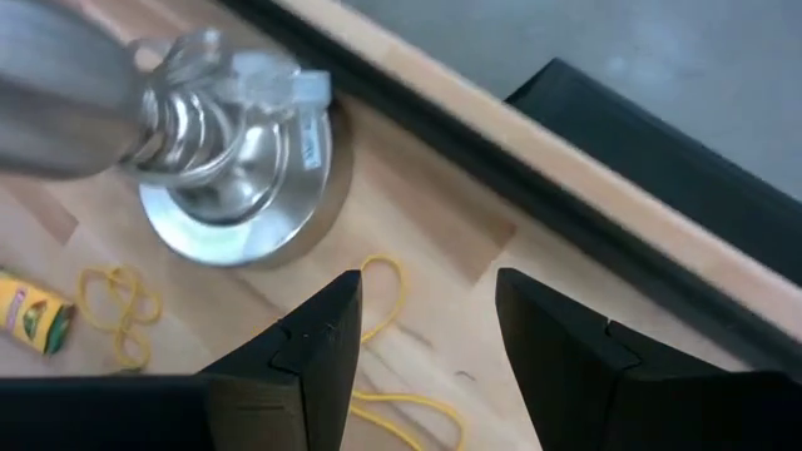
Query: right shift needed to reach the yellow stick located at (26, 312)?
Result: no
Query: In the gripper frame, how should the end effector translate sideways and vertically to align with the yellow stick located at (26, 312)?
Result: left by 26.4 centimeters; down by 9.9 centimeters
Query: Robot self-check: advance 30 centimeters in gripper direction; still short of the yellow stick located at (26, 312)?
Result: no
